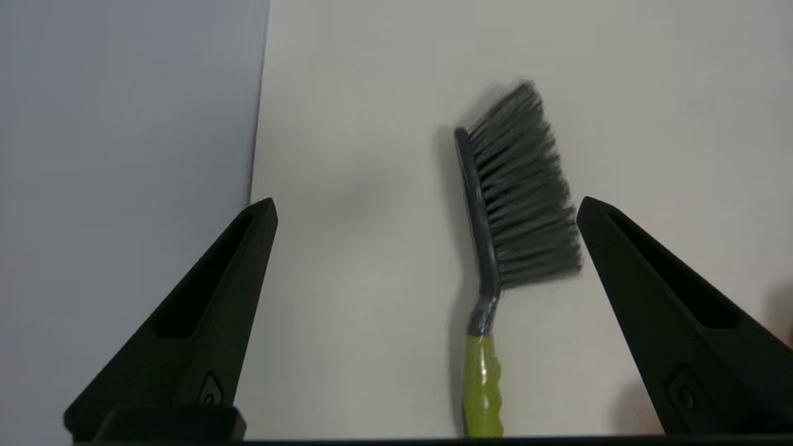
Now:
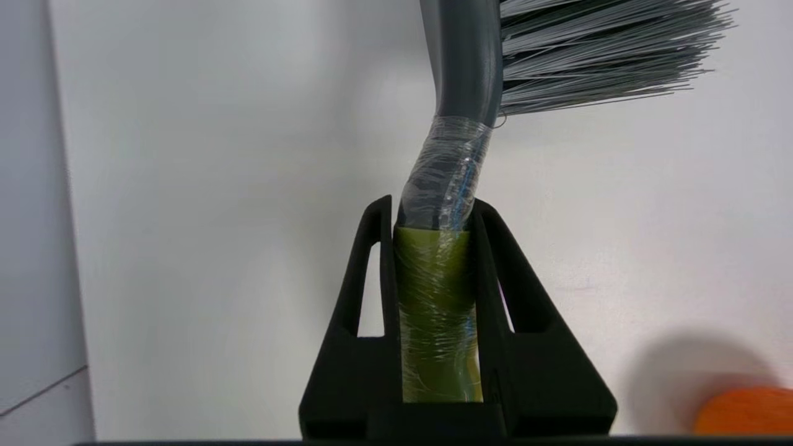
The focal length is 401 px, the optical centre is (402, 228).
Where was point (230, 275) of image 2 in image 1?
[340, 317]
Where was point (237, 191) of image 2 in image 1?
[350, 262]
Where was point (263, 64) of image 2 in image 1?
[372, 185]
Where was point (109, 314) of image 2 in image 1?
[258, 342]
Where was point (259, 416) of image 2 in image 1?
[351, 423]
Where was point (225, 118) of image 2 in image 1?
[346, 217]
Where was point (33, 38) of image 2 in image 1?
[245, 173]
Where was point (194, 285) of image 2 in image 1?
[316, 323]
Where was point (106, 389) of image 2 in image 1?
[248, 397]
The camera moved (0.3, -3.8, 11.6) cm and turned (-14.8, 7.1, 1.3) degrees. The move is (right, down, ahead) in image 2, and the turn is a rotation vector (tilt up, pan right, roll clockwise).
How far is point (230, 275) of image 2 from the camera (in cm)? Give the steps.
In image 1: (340, 317)
Lens distortion: small
Without the rotation = (340, 317) rotated by (14.8, -7.1, -1.3) degrees = (291, 215)
Shift in x = 291 - 230 = 61 px
Pixels from centre = 291 - 402 = -111 px
Depth = (focal length * move right - pixels from centre * move ahead) / shift = (401 * 0.3 - (-111) * 11.6) / 61 = (120.3 - (-1287.6)) / 61 = 1407.9 / 61 = 23.1 cm
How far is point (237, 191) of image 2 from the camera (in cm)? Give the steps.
In image 1: (350, 262)
Lens distortion: small
Without the rotation = (350, 262) rotated by (14.8, -7.1, -1.3) degrees = (297, 159)
Shift in x = 297 - 237 = 60 px
Pixels from centre = 297 - 402 = -105 px
Depth = (focal length * move right - pixels from centre * move ahead) / shift = (401 * 0.3 - (-105) * 11.6) / 60 = (120.3 - (-1218)) / 60 = 1338.3 / 60 = 22.3 cm
